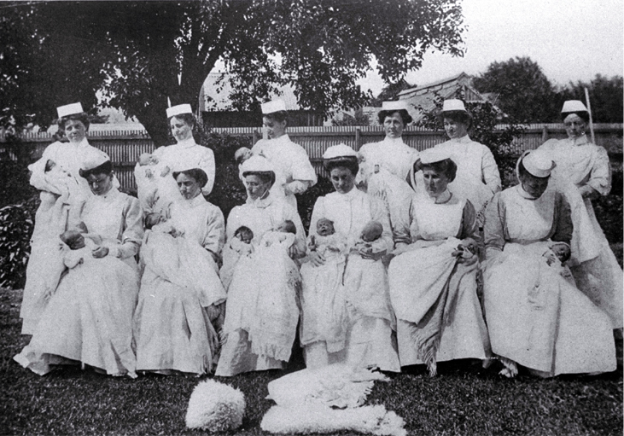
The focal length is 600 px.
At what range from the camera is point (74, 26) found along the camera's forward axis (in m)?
5.65

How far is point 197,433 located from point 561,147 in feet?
12.7

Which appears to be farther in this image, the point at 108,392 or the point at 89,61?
the point at 89,61

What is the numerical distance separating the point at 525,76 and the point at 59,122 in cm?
452

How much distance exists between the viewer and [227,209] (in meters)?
6.52

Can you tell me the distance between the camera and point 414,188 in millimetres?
5016

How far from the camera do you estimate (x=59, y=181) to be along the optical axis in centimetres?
521

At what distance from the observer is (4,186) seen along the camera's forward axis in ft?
20.6

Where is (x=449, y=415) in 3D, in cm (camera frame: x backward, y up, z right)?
(-361, -119, 83)

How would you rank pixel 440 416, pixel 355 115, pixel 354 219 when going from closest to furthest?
pixel 440 416, pixel 354 219, pixel 355 115

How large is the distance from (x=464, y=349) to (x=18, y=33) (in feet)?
15.5

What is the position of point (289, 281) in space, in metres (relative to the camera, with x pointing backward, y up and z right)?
(-4.42, -0.47, -0.16)

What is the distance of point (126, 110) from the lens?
6.23 metres

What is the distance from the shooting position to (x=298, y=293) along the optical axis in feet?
14.7

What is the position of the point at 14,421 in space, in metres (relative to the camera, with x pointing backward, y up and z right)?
(-3.70, -1.25, -1.83)

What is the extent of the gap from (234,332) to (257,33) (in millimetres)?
2929

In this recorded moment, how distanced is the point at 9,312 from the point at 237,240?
112 inches

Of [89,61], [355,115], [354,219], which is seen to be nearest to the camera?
[354,219]

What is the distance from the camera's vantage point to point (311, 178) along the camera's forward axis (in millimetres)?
5410

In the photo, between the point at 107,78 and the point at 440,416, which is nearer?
the point at 440,416

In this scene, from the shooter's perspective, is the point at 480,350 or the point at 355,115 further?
the point at 355,115

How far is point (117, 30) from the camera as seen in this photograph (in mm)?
5777

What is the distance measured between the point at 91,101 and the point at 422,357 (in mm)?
4118
